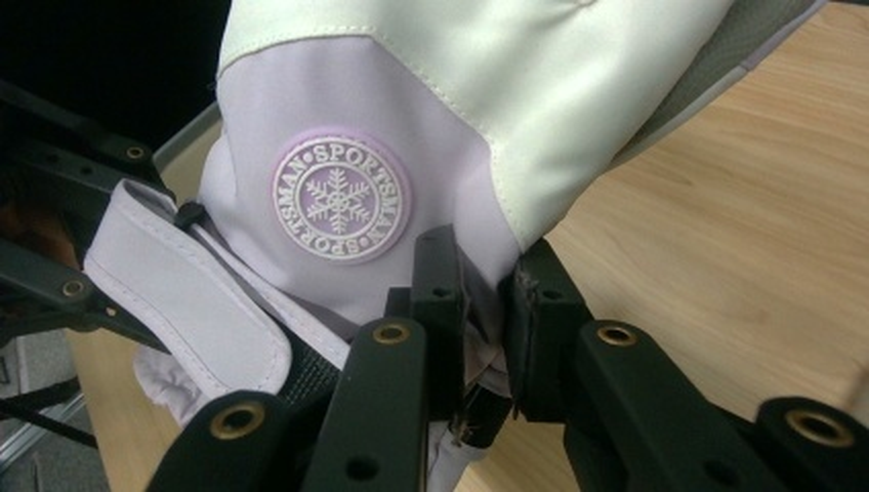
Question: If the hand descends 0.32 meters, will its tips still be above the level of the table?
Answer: no

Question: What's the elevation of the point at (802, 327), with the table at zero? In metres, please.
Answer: It's 0.000 meters up.

